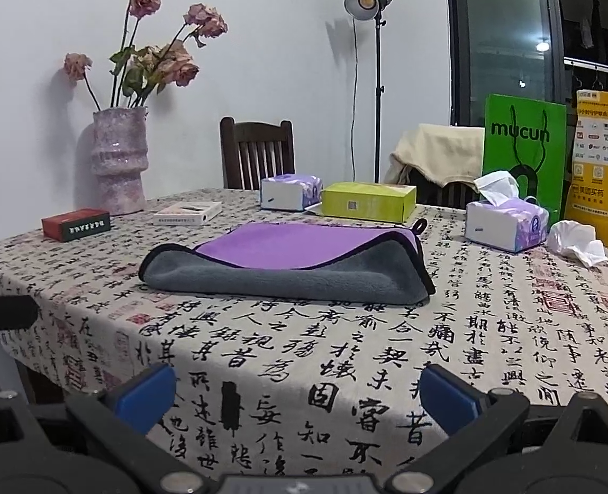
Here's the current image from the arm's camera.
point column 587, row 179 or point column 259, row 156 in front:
point column 587, row 179
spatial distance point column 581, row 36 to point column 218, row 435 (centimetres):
376.8
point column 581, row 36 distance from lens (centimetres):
236.3
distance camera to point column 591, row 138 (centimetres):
61.0
